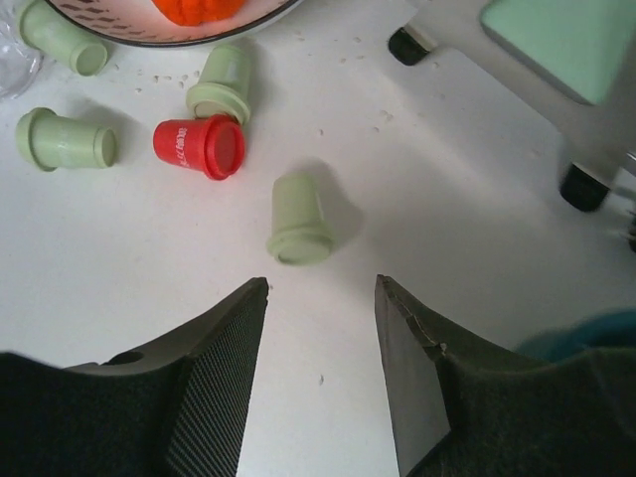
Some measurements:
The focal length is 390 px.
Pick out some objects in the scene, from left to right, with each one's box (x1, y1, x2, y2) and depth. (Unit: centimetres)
light green cup: [16, 108, 117, 172], 21.4 cm
light green cup: [16, 0, 108, 77], 22.6 cm
red cup: [153, 115, 245, 181], 20.4 cm
light green cup: [186, 45, 251, 124], 20.5 cm
light green cup: [267, 173, 334, 266], 18.9 cm
green sponge: [481, 0, 636, 104], 16.4 cm

